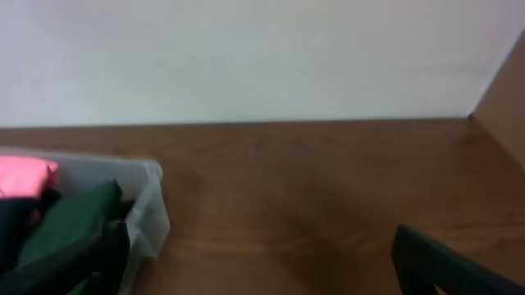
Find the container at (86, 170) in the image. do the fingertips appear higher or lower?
Lower

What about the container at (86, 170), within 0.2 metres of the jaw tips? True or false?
False

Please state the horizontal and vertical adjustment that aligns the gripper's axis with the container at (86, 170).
0.288 metres left, 0.146 metres down

